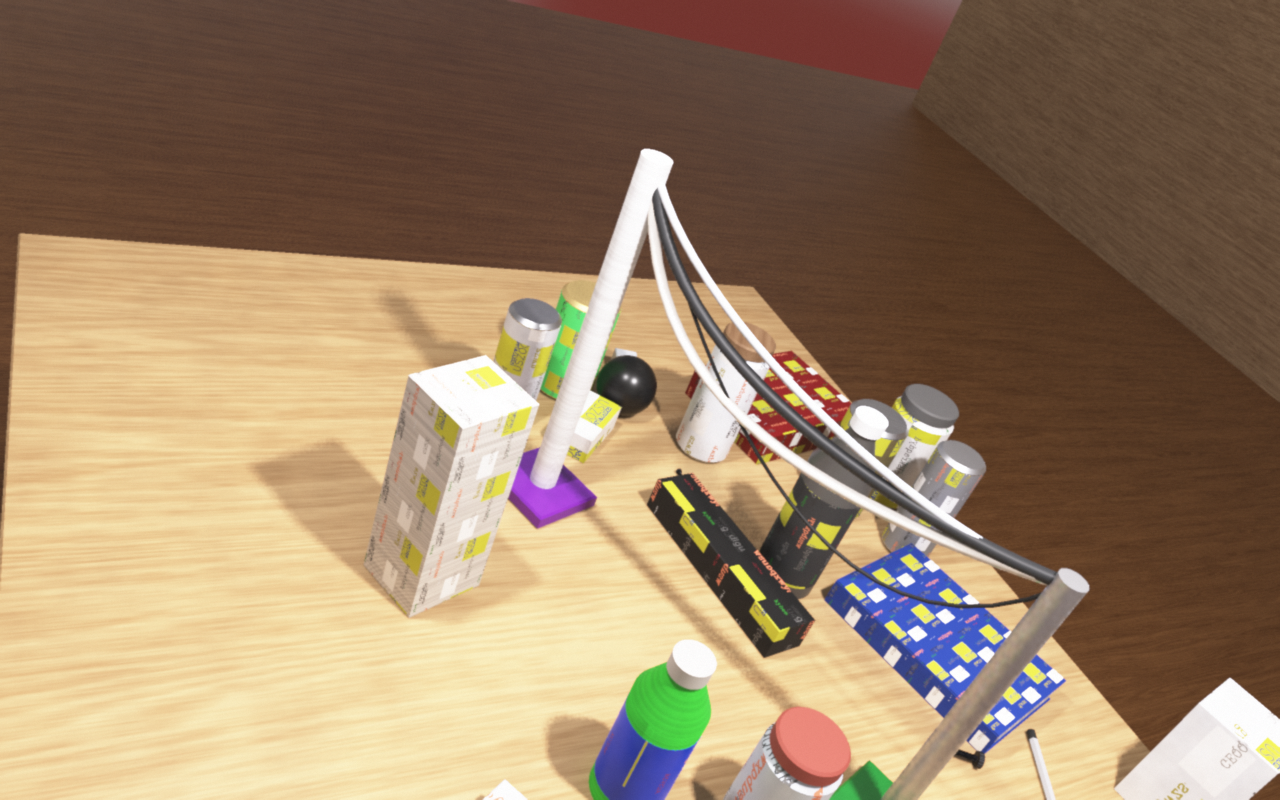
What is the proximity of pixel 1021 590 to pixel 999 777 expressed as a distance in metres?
1.608

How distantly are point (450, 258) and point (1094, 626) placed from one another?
6.127ft

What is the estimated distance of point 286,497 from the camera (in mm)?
851

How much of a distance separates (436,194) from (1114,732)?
250.9 centimetres

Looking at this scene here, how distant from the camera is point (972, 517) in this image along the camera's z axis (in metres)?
2.535

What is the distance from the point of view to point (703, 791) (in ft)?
2.457

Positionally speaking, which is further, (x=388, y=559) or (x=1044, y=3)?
(x=1044, y=3)

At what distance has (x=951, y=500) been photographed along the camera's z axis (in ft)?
3.308

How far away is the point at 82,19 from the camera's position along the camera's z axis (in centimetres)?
320.7

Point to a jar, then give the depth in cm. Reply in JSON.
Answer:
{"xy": [794, 760], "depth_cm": 66.5}

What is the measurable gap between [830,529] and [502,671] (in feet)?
1.052

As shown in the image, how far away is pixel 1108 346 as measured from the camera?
12.516ft

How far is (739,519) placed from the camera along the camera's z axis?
3.374 feet

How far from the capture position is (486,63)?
4.124 meters

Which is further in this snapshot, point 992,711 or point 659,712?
point 992,711

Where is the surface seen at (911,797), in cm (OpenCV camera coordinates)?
(19.8, 29.0, 73.0)

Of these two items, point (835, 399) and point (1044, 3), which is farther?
point (1044, 3)

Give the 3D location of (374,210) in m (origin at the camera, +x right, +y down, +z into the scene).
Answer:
(-0.748, -0.534, 2.816)

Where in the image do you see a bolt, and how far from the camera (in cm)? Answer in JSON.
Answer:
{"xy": [974, 758], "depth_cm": 85.3}
